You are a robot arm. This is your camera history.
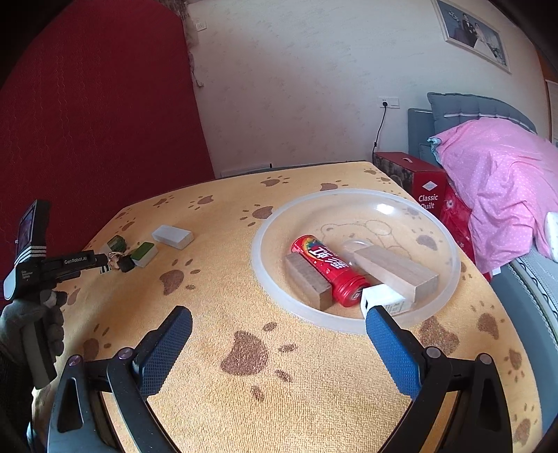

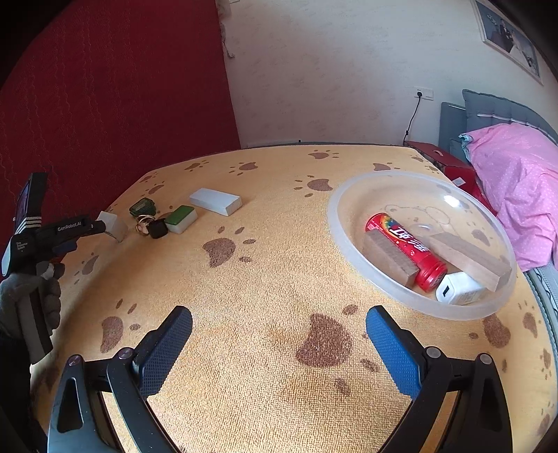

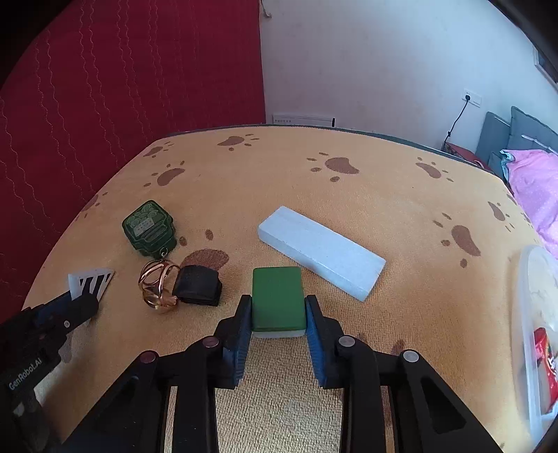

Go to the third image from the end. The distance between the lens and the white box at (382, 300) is 15.3 cm.
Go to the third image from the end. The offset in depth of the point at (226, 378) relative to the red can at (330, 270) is -4.3 cm.
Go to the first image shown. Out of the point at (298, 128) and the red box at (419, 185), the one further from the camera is the point at (298, 128).
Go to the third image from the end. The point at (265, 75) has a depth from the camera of 116.7 cm.
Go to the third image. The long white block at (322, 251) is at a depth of 14.0 cm.
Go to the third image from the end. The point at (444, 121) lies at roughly 98.3 cm from the camera.
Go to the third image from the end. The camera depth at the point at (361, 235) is 26.8 cm.
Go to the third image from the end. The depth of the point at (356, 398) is 11.9 cm.
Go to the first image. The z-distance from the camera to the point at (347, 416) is 10.9 cm.
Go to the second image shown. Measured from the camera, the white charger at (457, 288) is 12.4 cm away.
